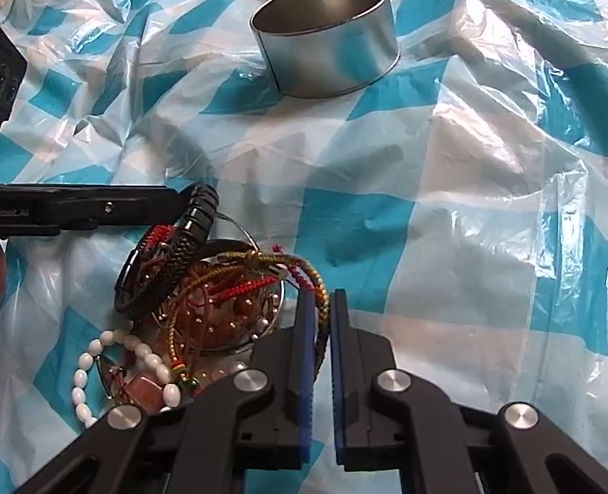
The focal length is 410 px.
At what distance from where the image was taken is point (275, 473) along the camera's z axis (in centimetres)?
12.5

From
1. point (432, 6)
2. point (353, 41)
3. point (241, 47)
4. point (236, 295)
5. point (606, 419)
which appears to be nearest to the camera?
point (606, 419)

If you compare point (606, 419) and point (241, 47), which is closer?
point (606, 419)

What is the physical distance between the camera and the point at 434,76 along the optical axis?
0.21 meters

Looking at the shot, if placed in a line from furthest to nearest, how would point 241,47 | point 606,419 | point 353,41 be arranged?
point 241,47 > point 353,41 > point 606,419

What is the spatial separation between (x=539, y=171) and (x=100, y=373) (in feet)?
0.76

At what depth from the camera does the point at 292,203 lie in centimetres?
20.1

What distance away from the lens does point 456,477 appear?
54mm

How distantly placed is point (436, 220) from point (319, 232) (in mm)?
55

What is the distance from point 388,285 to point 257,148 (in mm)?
113

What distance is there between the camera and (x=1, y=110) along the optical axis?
176 millimetres

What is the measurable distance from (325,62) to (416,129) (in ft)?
0.27

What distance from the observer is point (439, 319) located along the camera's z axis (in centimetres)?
14.2

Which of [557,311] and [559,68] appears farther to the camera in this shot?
[559,68]

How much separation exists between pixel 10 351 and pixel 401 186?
24.7cm

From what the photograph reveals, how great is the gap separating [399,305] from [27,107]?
0.47m

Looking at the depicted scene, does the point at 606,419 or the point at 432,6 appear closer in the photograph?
the point at 606,419

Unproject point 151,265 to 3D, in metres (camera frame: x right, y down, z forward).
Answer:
(-0.074, 0.010, 0.188)

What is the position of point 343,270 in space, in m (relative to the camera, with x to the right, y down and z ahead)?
(0.017, 0.011, 0.177)

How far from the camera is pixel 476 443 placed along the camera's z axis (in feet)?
0.22

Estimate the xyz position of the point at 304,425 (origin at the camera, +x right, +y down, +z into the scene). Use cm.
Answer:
(0.0, 3.5, 7.4)

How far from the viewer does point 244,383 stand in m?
0.08

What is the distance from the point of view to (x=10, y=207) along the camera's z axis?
0.432ft
